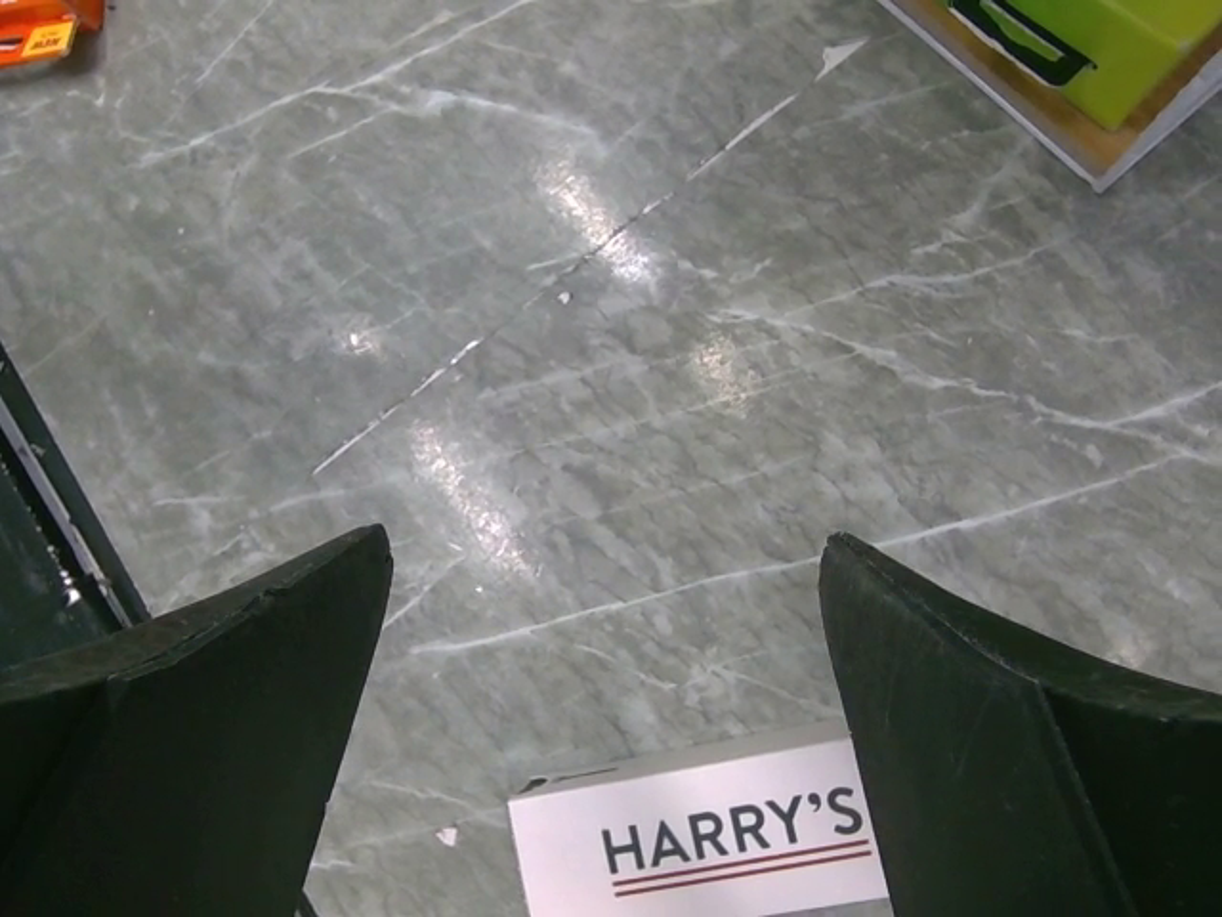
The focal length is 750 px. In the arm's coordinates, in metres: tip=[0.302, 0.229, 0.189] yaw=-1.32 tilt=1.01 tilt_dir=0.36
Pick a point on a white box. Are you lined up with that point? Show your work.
White box: pixel (745, 826)
Going straight down, the gripper lands at: (689, 549)
Offset right in the picture: about 0.022 m
Offset up in the picture: about -0.102 m
Picture right, in the arm's axes = (cos(yaw), sin(yaw)) = (cos(-1.32), sin(-1.32)) = (0.248, -0.969)
Picture up, in the arm's axes = (-sin(yaw), cos(yaw)) = (0.969, 0.248)
Move = offset right * picture right + offset up * picture up = 0.022 * (0.248, -0.969) + (-0.102) * (0.969, 0.248) = (-0.093, -0.047) m
New position = tip + move = (0.302, 0.229) + (-0.093, -0.047) = (0.209, 0.182) m
Length of the move = sqrt((-0.093)^2 + (-0.047)^2) = 0.104 m
Lined up (within 0.02 m)? 0.104 >= 0.02, so no
